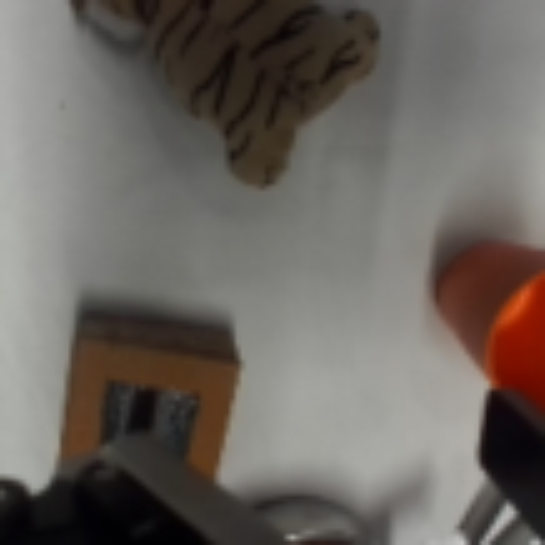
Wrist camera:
1. Which is closest to the camera between the spot at <157, 337> and the spot at <342, 442>?
The spot at <157, 337> is closer.
2. Depth reading at the block at <152, 392>? I need it in m.
Its depth is about 0.316 m.
3. Compared with the spot at <402, 387>, is the spot at <327, 112> closer to the camera? (yes/no)
yes
4. Could you work out the distance between the spot at <197, 302> and the block at <152, 392>? I need it in m.
Around 0.058 m.
5. How far off is the spot at <432, 307> from the spot at <402, 387>? I need it in m.
Around 0.053 m.
6. What depth would a depth sensor at the camera report for the spot at <117, 312>? I need it in m.
That's 0.334 m.
